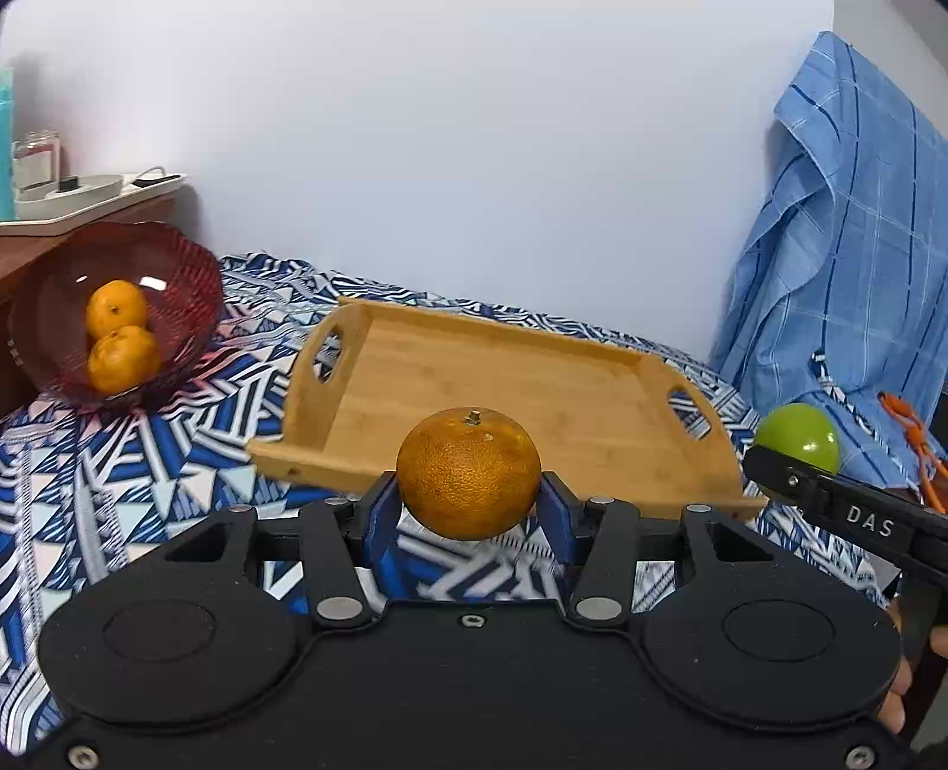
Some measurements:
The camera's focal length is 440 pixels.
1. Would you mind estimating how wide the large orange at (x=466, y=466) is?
Looks like 0.047 meters.
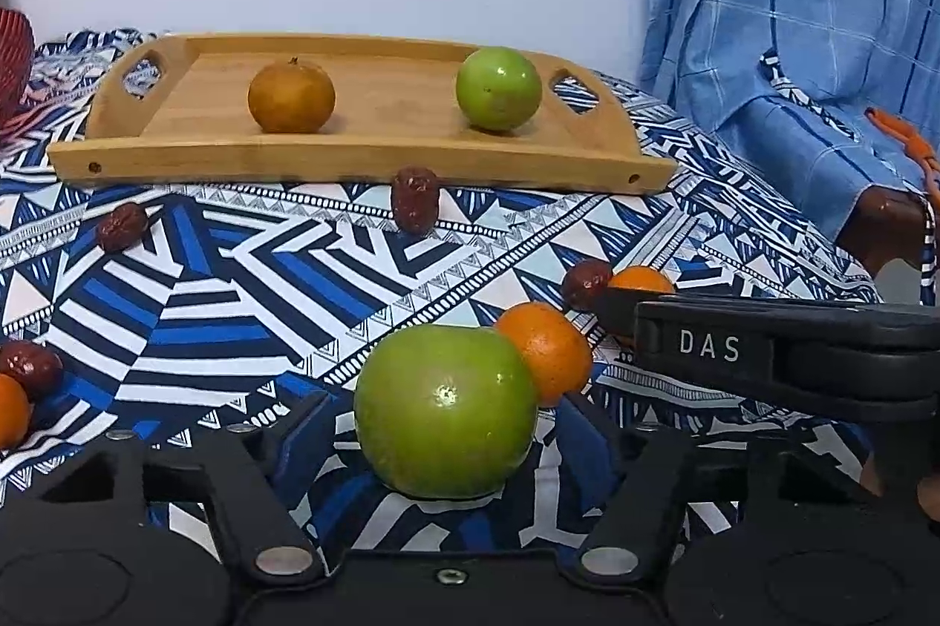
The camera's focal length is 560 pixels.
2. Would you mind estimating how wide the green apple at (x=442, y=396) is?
Looks like 0.049 meters.
